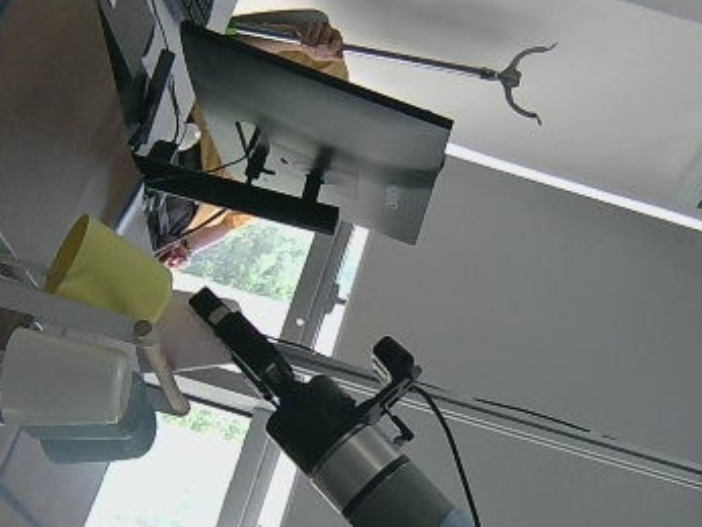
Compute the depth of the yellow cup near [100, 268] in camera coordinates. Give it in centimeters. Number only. 73
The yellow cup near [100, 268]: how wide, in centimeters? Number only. 6
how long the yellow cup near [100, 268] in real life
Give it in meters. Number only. 0.09
